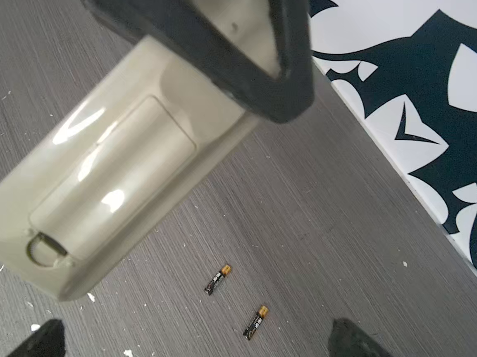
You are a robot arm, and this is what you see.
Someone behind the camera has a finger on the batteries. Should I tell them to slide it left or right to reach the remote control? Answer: left
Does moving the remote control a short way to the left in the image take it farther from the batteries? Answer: yes
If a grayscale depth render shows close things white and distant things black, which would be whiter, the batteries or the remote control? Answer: the remote control
